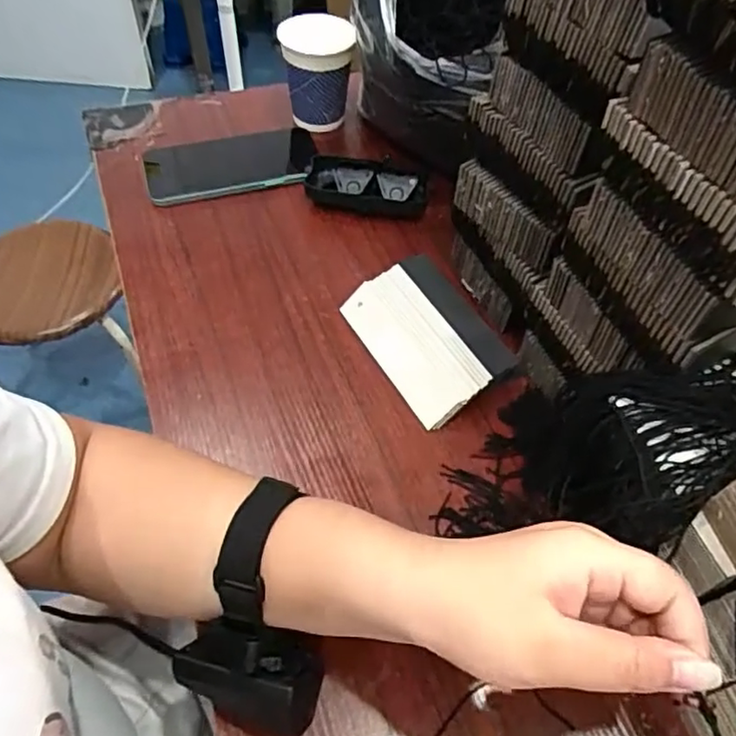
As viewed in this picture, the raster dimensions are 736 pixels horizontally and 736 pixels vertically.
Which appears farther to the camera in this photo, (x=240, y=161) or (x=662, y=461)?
(x=240, y=161)

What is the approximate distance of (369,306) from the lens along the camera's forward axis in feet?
1.56

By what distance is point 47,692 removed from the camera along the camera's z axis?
0.24 metres

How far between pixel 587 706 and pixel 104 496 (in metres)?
0.28

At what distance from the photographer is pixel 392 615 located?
0.26m

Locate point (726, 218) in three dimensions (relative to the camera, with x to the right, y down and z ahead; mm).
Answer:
(149, -62, 254)

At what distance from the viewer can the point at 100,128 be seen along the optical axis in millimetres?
606

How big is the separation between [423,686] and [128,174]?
0.51 metres

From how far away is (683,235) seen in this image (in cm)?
27.7

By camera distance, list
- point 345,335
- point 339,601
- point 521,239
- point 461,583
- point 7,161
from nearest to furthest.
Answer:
1. point 461,583
2. point 339,601
3. point 521,239
4. point 345,335
5. point 7,161

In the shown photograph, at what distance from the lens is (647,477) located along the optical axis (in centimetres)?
29.4

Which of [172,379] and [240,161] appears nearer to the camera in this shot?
[172,379]

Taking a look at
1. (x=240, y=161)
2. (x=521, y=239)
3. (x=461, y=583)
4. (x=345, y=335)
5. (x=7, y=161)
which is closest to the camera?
(x=461, y=583)

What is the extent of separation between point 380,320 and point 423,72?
0.644 ft

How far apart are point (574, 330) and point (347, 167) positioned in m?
0.28

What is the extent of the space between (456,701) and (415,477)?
132mm

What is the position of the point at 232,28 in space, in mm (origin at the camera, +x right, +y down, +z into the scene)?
(-352, -881, 1591)

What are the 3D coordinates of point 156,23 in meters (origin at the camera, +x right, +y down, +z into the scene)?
(-0.735, -1.199, 2.132)

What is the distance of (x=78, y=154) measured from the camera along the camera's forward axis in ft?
5.66

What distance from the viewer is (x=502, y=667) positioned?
0.748 feet

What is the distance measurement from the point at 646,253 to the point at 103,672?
42.7cm

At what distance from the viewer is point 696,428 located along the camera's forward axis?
299mm

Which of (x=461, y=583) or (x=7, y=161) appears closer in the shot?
(x=461, y=583)
